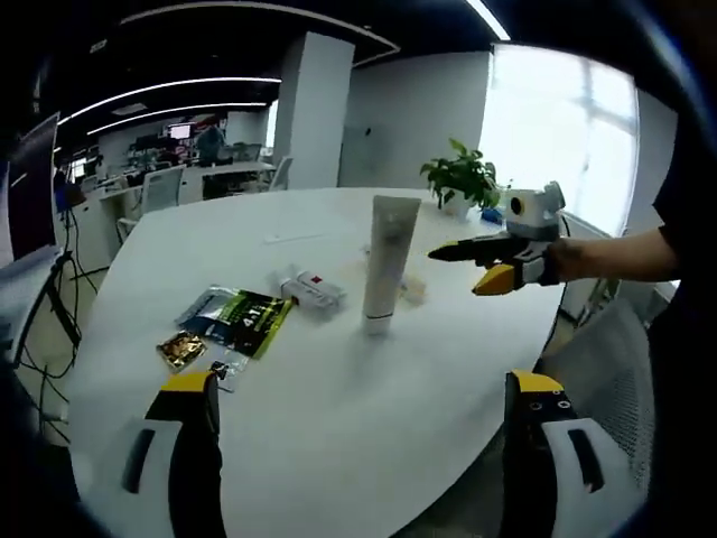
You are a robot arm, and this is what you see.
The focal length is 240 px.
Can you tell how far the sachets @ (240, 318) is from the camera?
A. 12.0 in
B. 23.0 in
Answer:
A
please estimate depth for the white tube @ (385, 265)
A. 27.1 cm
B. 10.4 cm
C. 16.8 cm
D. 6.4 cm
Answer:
A
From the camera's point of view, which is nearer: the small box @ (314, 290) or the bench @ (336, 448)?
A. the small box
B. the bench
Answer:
B
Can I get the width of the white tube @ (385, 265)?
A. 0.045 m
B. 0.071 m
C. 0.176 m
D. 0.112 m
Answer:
A
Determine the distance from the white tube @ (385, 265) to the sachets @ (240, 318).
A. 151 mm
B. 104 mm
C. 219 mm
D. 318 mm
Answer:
C
